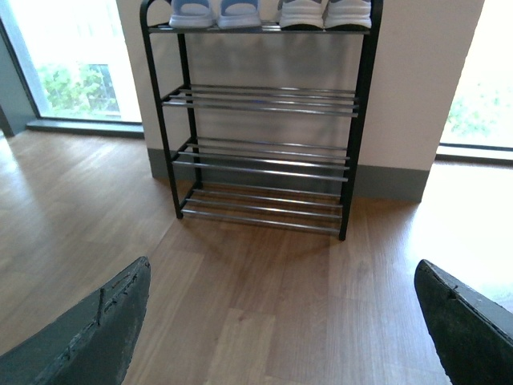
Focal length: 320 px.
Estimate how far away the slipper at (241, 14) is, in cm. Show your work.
Actual span ≈ 8.3 cm
Opposite edges: (220, 14), (259, 14)
Span in pixels = 259 - 220 = 39 px
Depth = focal length · actual span / span in pixels = 320 · 8.3 / 39 = 68.1 cm
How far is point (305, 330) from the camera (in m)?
0.671
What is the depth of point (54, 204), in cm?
107.8
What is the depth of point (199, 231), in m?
0.945
